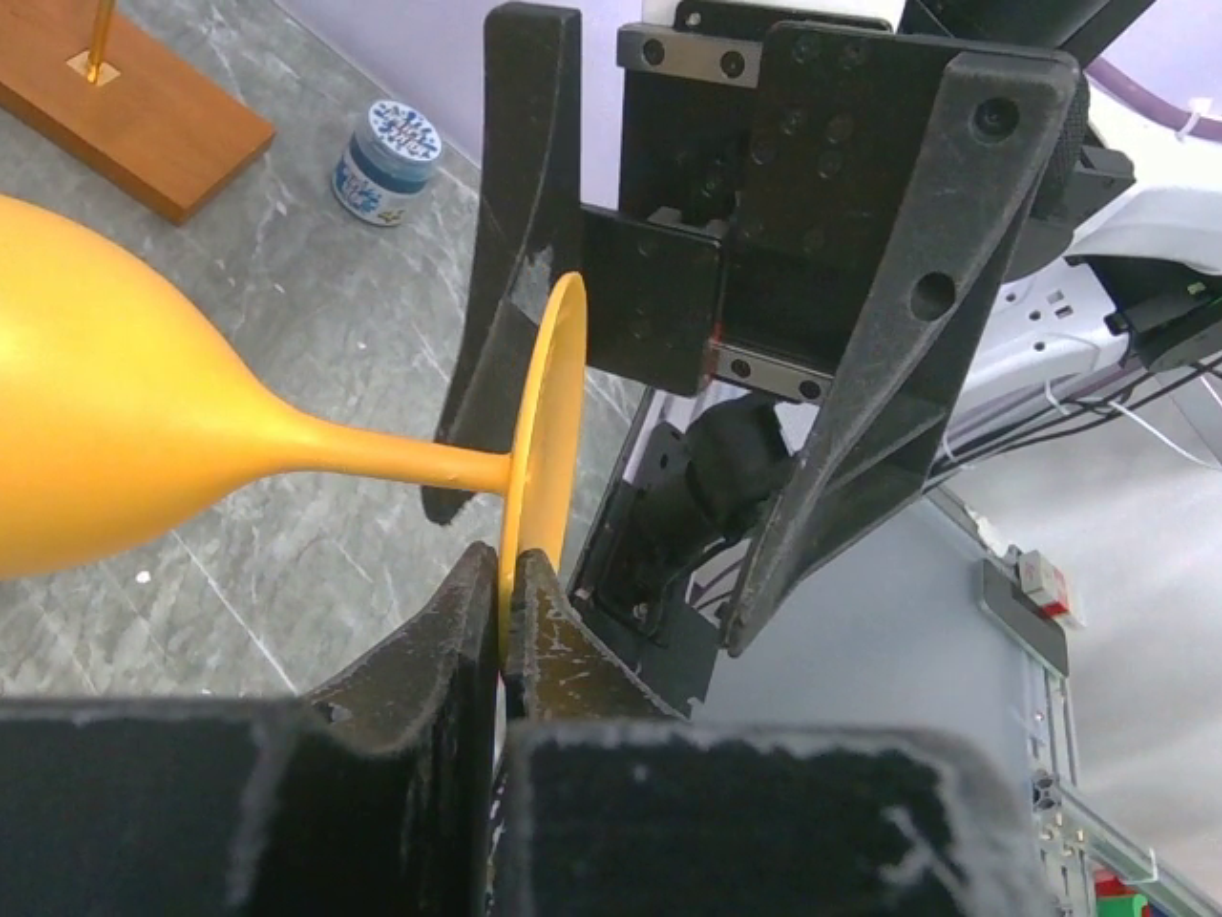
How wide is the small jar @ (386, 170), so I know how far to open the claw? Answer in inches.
Roughly 2.5 in.
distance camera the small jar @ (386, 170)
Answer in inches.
It's roughly 23.7 in from the lens.
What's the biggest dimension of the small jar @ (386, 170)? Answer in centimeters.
9.1 cm.
